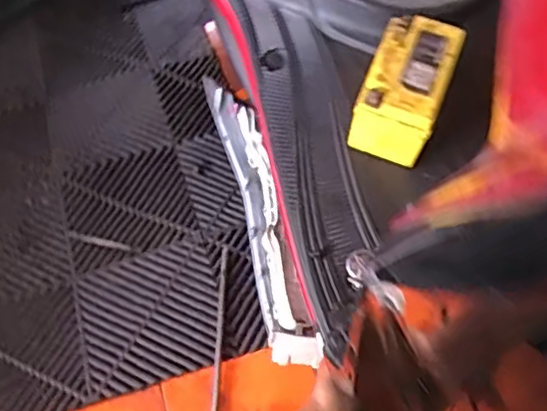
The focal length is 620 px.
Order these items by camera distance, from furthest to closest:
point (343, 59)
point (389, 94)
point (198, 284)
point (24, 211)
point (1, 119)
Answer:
1. point (1, 119)
2. point (24, 211)
3. point (198, 284)
4. point (343, 59)
5. point (389, 94)

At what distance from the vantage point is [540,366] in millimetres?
323

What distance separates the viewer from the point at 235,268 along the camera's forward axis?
2.949 ft

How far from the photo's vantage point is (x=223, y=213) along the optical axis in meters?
0.943

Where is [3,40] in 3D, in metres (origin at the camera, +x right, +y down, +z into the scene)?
(-0.510, -0.311, 1.168)

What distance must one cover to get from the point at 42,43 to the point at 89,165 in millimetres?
327

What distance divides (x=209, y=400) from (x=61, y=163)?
47.3 cm

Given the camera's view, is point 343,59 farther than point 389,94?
Yes

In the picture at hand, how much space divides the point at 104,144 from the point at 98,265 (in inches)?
9.50

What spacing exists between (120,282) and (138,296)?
0.125 ft

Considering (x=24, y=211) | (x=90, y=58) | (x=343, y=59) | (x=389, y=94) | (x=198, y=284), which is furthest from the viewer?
(x=90, y=58)

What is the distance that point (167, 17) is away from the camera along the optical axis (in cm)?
123.6

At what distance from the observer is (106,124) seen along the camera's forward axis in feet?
3.534

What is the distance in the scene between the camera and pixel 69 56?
1202 mm

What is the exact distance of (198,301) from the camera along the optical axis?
86.8 cm

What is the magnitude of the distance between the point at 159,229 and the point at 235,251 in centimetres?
13.1

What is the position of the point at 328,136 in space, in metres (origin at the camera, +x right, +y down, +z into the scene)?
(0.053, -0.067, 0.613)

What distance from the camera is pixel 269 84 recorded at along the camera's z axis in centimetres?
67.0

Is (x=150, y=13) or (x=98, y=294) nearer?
(x=98, y=294)

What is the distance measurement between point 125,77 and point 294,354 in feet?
2.188

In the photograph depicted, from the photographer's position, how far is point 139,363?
82.4 cm

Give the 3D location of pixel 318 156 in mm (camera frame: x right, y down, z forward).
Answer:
(43, -48, 610)

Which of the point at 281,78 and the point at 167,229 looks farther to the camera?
the point at 167,229
